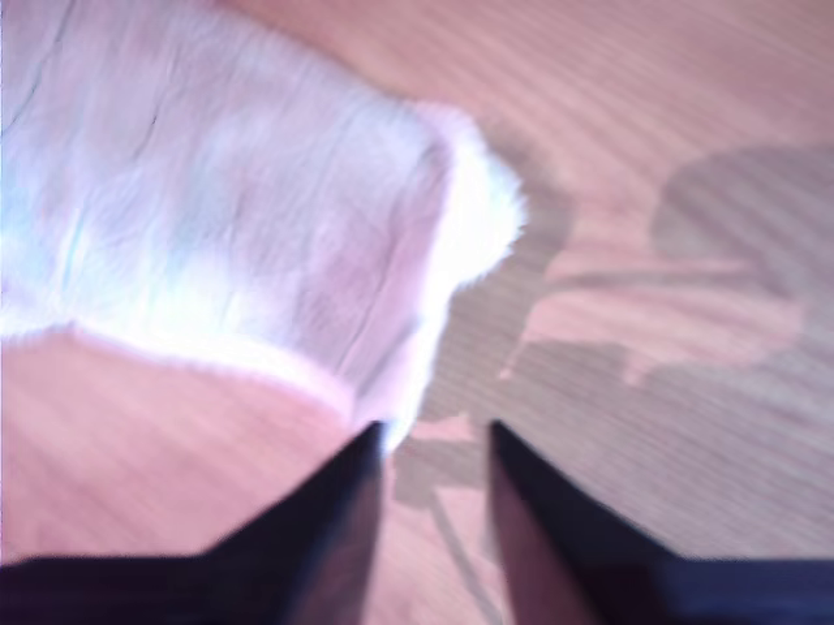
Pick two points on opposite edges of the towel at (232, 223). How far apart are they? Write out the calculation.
Physical size ≈ 10.6 cm
Endpoints: (192, 367), (284, 37)
Size in the image = √((284 - 192)² + (367 - 37)²) = 343 px
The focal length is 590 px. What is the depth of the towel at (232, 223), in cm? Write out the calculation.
Depth = focal length × physical size / size in the image = 590 × 10.6 / 343 = 18.2 cm
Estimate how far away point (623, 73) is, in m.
0.16
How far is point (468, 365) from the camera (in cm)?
17.0
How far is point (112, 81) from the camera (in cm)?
19.2
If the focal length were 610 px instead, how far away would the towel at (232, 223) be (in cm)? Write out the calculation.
Depth = focal length × physical size / size in the image = 610 × 10.6 / 343 = 18.9 cm
